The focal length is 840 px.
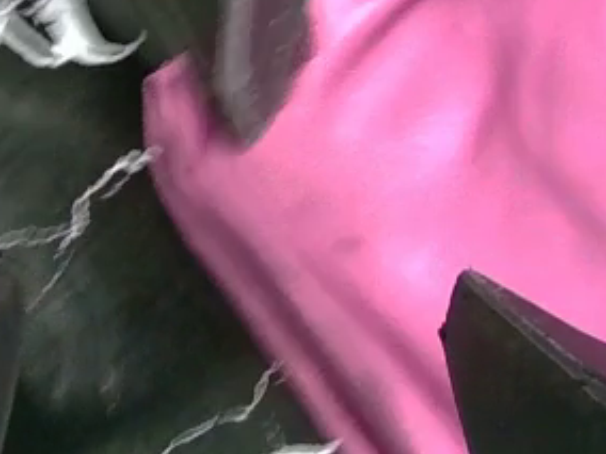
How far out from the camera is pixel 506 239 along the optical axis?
21.3 cm

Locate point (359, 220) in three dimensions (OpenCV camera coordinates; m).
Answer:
(0.012, -0.002, 0.188)

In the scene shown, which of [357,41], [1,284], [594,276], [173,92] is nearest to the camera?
[1,284]

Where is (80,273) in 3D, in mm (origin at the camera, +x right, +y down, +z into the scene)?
(-43, 9, 158)

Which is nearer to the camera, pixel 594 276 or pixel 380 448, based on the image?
pixel 380 448

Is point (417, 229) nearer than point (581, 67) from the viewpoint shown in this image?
Yes

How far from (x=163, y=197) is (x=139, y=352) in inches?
1.23

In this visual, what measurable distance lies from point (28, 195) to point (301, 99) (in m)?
0.061

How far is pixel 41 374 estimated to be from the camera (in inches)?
6.07

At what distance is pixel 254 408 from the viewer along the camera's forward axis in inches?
7.01

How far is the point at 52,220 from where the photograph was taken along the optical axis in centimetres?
15.6

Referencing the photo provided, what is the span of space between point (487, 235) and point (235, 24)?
4.49 inches

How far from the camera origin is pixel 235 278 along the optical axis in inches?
6.89

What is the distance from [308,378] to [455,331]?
0.160 ft

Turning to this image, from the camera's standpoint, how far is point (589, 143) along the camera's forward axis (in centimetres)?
23.0

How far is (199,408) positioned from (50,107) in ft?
0.221

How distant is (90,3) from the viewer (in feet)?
0.525

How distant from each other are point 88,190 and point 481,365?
79 millimetres

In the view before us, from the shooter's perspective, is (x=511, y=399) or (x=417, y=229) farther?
(x=417, y=229)

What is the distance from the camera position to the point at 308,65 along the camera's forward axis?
0.179 m

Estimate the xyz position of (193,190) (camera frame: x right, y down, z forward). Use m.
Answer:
(-0.022, -0.007, 0.168)

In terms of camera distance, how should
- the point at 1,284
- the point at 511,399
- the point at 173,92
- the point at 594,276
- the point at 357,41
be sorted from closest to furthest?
the point at 511,399 → the point at 1,284 → the point at 173,92 → the point at 357,41 → the point at 594,276

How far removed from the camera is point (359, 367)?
0.610ft
